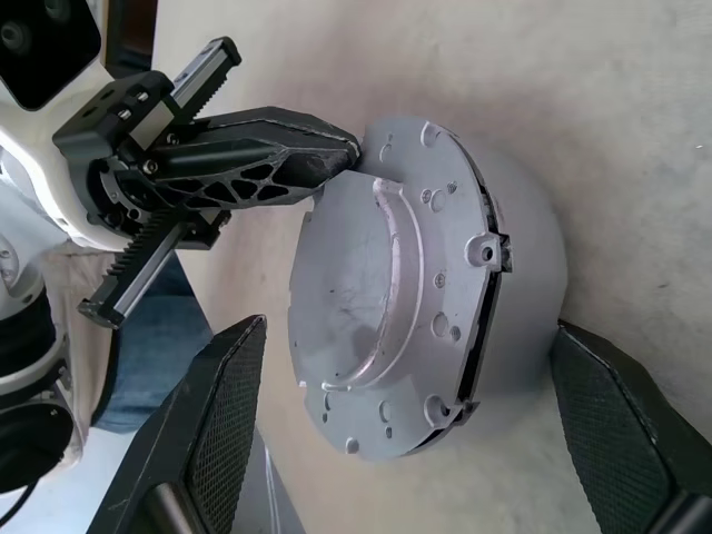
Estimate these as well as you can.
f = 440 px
Please compute the straight-line distance between pixel (649, 393) and the motor housing @ (523, 279). Round it.
Answer:
3 centimeters
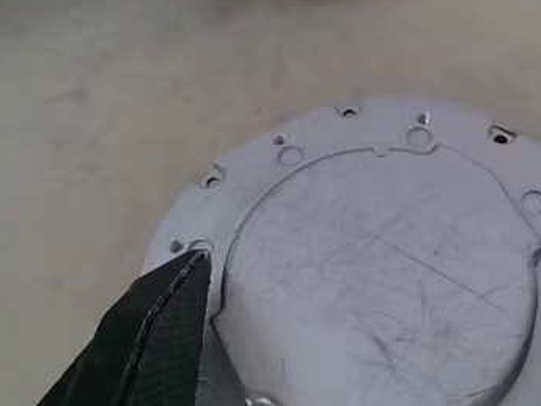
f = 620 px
Please compute the straight-line distance between pixel (274, 364) and pixel (483, 298). Round it.
Answer:
4 centimeters
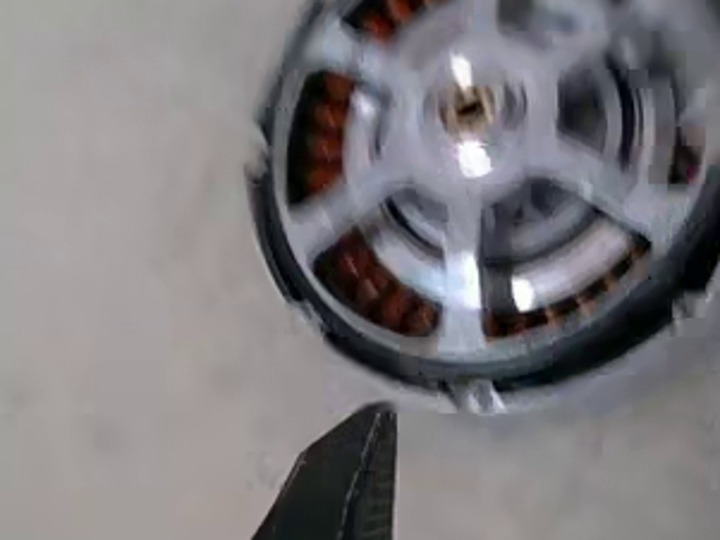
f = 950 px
Please compute the straight-line distance between the spoked rotor @ (477, 168) and pixel (450, 412). Round it.
Answer:
5 centimeters
